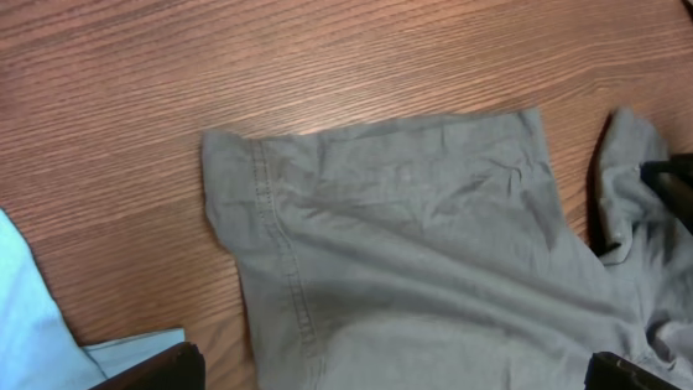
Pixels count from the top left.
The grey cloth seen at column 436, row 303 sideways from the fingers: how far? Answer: 0.032 m to the right
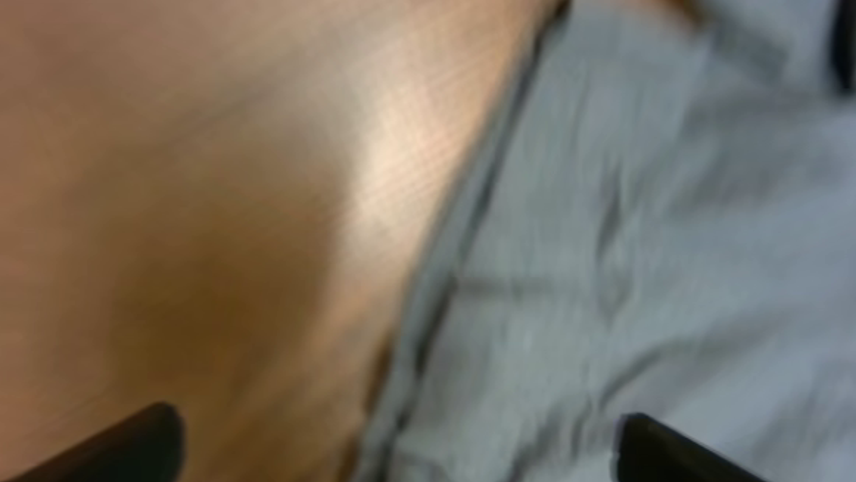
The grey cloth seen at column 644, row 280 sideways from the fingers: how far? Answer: 0.108 m to the right
